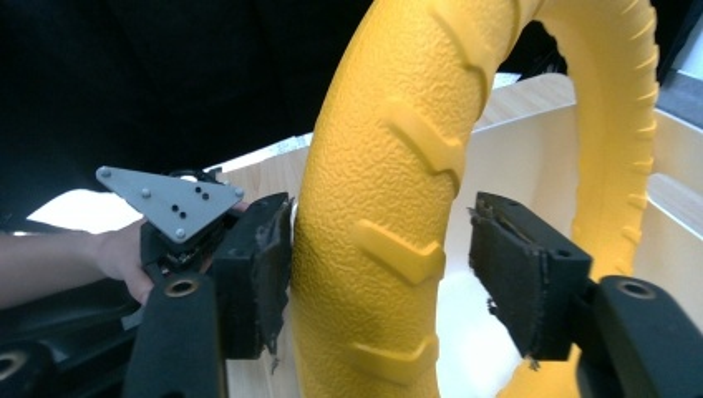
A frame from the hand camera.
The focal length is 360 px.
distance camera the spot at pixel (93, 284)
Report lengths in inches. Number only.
16.3
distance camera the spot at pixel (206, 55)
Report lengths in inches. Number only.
43.3
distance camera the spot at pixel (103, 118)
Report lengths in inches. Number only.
44.6
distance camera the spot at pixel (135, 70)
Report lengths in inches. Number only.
41.6
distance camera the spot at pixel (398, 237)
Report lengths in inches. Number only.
3.2
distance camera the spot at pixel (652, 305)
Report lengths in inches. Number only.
2.5
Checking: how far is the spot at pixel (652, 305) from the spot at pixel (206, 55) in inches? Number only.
48.7
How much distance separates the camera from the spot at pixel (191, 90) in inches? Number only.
45.1
